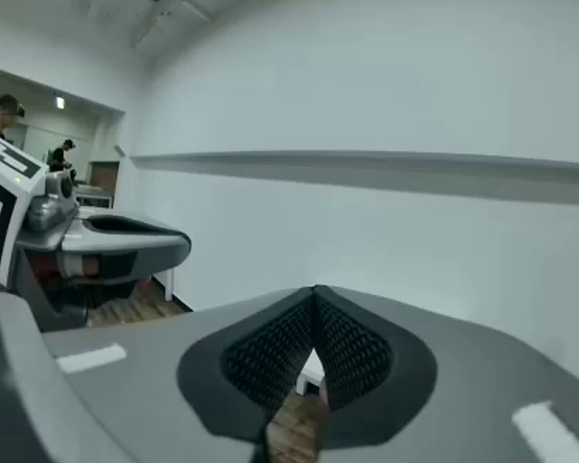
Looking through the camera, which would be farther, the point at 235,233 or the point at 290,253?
the point at 235,233

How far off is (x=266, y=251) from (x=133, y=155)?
2553mm

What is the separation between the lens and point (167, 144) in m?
1.93

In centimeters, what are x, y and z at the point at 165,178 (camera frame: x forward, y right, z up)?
(223.3, -140.7, 54.2)

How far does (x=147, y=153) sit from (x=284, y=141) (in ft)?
6.76

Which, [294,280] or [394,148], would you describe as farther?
[294,280]

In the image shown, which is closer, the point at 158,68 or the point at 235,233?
the point at 235,233

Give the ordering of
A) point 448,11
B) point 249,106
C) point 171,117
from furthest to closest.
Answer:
point 171,117, point 249,106, point 448,11

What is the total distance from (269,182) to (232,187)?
1.177 feet

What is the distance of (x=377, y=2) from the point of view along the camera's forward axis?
710 mm

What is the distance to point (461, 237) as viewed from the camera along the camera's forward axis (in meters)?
0.79

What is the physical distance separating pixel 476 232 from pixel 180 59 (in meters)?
3.27

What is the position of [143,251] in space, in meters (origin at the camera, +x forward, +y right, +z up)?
(0.159, -0.115, -0.020)

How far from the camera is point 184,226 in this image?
198.3 cm

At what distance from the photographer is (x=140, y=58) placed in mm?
2384

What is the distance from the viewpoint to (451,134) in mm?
641

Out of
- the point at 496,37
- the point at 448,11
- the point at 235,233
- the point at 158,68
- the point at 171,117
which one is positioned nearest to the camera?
the point at 496,37

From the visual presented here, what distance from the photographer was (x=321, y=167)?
45.54 inches

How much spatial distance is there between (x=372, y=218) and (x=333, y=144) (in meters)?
0.41

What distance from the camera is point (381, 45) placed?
746mm

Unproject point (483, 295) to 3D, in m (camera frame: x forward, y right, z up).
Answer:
(0.744, 0.852, -0.340)

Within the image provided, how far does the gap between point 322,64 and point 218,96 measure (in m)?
0.94

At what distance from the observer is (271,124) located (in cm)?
114.8
